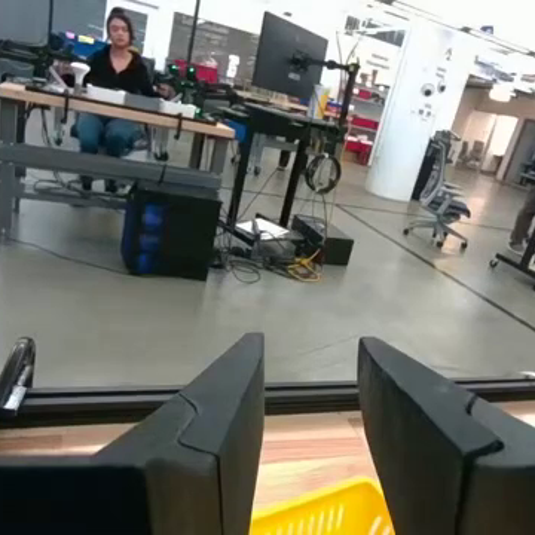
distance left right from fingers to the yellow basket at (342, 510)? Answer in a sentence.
The off-center distance of the yellow basket from the gripper centerline is 1.2 in right.
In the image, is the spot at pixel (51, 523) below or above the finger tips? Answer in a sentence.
In the image, the spot at pixel (51, 523) is below the finger tips.
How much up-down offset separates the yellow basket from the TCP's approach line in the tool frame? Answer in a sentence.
To line the gripper up with the yellow basket in its own frame, it must move 6.1 in down.
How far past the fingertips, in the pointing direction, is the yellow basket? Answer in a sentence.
The remaining forward travel before the fingers are even with the yellow basket is 4.1 in.
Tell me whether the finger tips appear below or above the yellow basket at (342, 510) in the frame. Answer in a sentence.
In the frame, the finger tips are above the yellow basket at (342, 510).
